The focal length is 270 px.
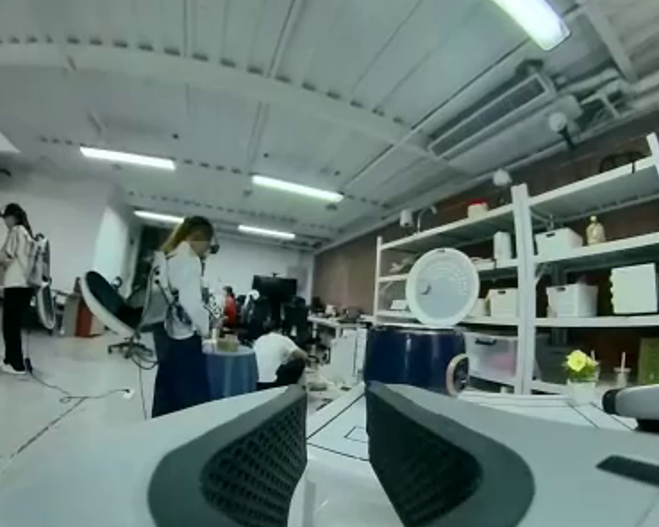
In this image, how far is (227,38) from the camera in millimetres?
1581

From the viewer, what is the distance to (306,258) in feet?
20.628

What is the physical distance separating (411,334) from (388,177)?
11.035 ft

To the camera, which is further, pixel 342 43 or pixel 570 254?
pixel 342 43

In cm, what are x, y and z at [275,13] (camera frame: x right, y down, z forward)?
(-36.8, -167.3, 138.4)

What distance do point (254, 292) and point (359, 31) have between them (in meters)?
4.760

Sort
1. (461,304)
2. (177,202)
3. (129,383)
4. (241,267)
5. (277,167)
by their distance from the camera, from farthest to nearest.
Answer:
(241,267) → (177,202) → (277,167) → (129,383) → (461,304)

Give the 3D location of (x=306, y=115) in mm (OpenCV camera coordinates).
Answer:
(-236, -1484, 2477)

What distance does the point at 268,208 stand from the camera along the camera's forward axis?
17.042 ft

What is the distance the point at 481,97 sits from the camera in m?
1.919

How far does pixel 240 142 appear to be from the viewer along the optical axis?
3.008 meters

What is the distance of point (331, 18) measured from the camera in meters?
1.417

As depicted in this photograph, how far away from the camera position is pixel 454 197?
10.177 feet

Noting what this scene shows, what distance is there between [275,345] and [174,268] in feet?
5.152

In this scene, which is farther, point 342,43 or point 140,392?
point 140,392

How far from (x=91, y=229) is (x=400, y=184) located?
16.640ft

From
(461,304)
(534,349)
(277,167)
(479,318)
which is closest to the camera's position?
(461,304)

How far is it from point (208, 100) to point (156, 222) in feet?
11.861

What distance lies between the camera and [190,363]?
137.6 centimetres

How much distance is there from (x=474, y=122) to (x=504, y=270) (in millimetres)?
1276

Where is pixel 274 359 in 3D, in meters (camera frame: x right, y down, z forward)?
(-0.542, 0.951, 2.557)

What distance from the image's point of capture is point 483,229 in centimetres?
227.5

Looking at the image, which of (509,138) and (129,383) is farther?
(129,383)
